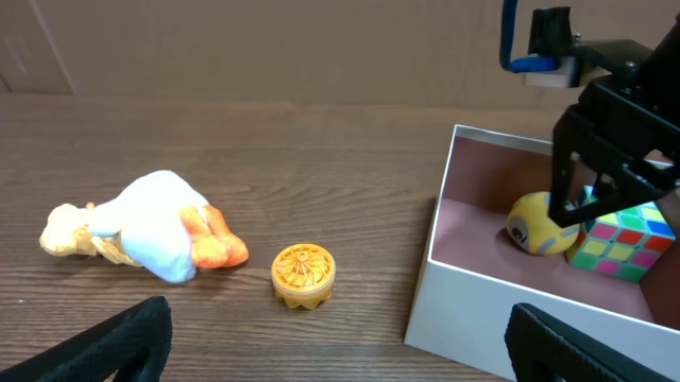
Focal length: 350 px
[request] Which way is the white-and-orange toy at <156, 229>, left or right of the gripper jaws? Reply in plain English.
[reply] The lateral correction needed for the white-and-orange toy at <156, 229> is to the left.
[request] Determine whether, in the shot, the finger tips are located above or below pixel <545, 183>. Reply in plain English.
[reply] In the shot, the finger tips are below pixel <545, 183>.
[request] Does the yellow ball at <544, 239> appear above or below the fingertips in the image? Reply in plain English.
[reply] In the image, the yellow ball at <544, 239> is above the fingertips.
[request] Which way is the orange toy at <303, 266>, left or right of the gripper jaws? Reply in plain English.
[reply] The lateral correction needed for the orange toy at <303, 266> is to the left.
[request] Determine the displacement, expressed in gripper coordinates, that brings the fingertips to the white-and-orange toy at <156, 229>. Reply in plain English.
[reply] In the gripper frame, the offset from the fingertips to the white-and-orange toy at <156, 229> is 13.6 centimeters left, 6.4 centimeters down and 14.5 centimeters forward.
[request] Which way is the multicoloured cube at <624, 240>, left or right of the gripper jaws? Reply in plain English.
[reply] The lateral correction needed for the multicoloured cube at <624, 240> is to the right.
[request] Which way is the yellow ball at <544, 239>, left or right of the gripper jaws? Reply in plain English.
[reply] The lateral correction needed for the yellow ball at <544, 239> is to the right.
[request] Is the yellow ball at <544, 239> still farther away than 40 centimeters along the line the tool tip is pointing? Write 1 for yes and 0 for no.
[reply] 0
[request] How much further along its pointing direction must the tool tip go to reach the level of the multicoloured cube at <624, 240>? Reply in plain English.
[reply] Measured along the approach axis, the fingertips are short of the multicoloured cube at <624, 240> by 17.0 centimeters.
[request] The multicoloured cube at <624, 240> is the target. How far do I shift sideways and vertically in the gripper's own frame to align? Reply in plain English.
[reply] To center the multicoloured cube at <624, 240> on the tool axis, the gripper moves 23.8 centimeters right and 9.0 centimeters down.
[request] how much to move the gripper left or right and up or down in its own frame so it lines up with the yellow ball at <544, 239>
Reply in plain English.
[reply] In gripper coordinates, pointing the fingers straight at the yellow ball at <544, 239> calls for a shift of 18.0 centimeters right and 9.8 centimeters down.
